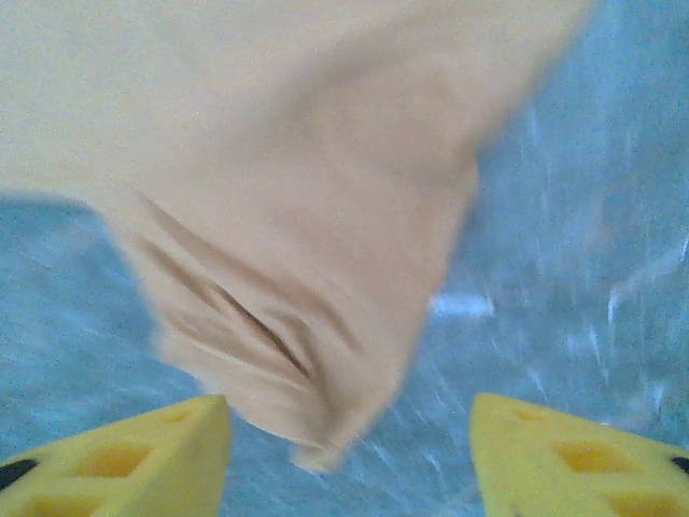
**Question:** Of pixel (460, 439) and pixel (576, 159), which lies nearer to the camera? Reply in plain English.
**Answer:** Pixel (460, 439) and pixel (576, 159) differ in depth, and the closer of them is pixel (576, 159).

**Question:** Depth of pixel (13, 361) from the viewer in m? Reply in plain English.
**Answer:** In this image, the depth of pixel (13, 361) is roughly 0.222 m.

**Question:** Depth-wise, pixel (308, 186) or pixel (104, 307): which comes first? Reply in plain English.
**Answer:** The nearer to the camera, of pixel (308, 186) and pixel (104, 307), is pixel (308, 186).

**Question:** Distance, pixel (460, 439) to pixel (383, 306) in m? Reply in plain English.
**Answer:** Measured point to point, pixel (460, 439) and pixel (383, 306) are 0.078 m apart.

**Question:** How far into the scene is pixel (383, 306), counting from the camera in m? Reply in plain English.
**Answer:** The distance between the lens and pixel (383, 306) is 0.183 m.

**Question:** How far does the camera sit from pixel (602, 299) in m? Reply in plain English.
**Answer:** Pixel (602, 299) lies at roughly 0.170 m from the camera.

**Question:** Pixel (104, 307) and pixel (576, 159): distance in m? Reply in plain English.
**Answer:** A straight line from pixel (104, 307) to pixel (576, 159) would be 0.217 m long.

